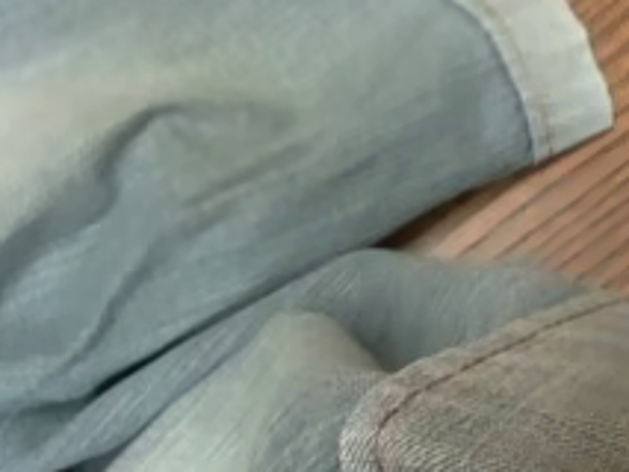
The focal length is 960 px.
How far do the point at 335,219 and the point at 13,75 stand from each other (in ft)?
0.42

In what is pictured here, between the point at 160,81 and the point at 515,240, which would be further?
the point at 160,81

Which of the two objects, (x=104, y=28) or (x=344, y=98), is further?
(x=104, y=28)

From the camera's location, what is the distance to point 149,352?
0.34 m

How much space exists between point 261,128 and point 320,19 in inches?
1.83

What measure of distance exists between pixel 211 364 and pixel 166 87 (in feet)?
0.33

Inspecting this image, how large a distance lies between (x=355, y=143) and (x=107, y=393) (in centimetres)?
11.8

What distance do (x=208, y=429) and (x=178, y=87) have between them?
12.2cm

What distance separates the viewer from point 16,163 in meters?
0.35

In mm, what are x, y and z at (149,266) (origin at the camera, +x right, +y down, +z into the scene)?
(-53, 10, 339)

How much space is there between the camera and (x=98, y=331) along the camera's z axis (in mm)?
338

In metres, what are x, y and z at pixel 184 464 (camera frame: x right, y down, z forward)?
(-0.040, 0.073, 0.323)

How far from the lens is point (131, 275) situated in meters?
0.34

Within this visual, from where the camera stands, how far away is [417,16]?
1.133ft

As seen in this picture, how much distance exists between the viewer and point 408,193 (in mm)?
339

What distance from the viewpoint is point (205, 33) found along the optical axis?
367 millimetres

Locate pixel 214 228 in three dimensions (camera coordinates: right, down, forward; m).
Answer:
(-0.032, -0.003, 0.339)

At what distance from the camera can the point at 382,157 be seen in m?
0.34

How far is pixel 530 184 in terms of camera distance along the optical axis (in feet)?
1.10

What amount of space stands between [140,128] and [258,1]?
0.06 m
